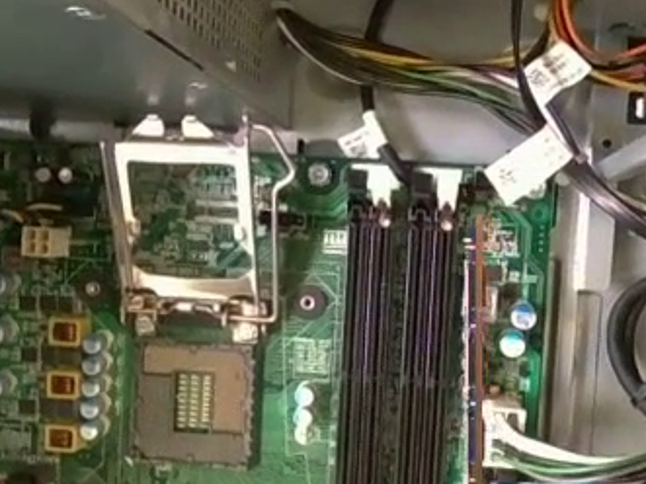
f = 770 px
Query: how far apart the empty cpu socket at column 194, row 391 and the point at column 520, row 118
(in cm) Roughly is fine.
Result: 14
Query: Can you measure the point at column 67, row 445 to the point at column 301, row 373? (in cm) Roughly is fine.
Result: 8
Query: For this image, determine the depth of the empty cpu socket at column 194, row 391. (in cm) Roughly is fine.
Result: 27
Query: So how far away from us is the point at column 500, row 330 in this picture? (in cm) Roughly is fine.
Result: 25
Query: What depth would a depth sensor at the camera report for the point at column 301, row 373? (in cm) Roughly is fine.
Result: 27
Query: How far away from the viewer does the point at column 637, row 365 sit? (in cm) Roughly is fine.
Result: 26
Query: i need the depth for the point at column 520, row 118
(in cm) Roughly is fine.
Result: 24
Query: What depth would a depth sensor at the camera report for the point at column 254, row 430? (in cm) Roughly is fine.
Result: 27
